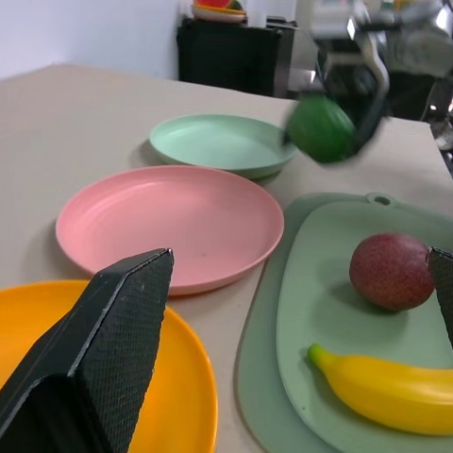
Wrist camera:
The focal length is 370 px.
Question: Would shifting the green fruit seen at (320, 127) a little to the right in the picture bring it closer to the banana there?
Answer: yes

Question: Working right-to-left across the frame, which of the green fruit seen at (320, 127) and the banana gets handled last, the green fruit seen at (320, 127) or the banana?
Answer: the green fruit

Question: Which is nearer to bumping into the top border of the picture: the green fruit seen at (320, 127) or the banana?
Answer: the green fruit

